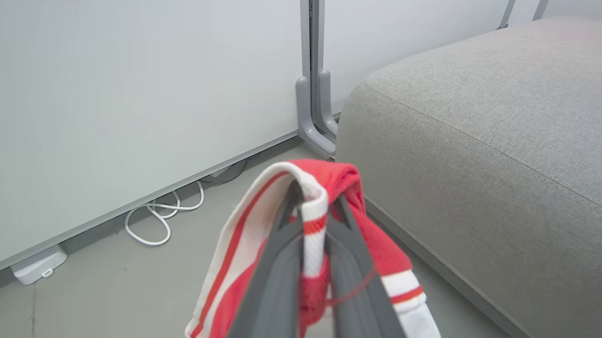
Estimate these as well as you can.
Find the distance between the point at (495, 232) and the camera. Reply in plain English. From the viewpoint of this photo, the point at (495, 232) is 350 mm away.
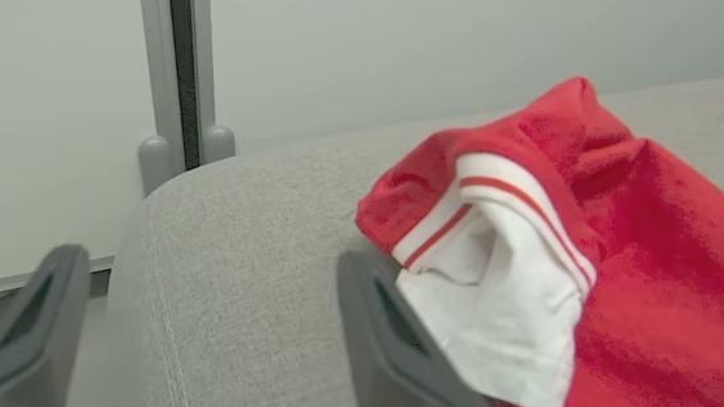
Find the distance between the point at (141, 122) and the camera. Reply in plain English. From the viewpoint of this photo, the point at (141, 122) is 708 mm away.
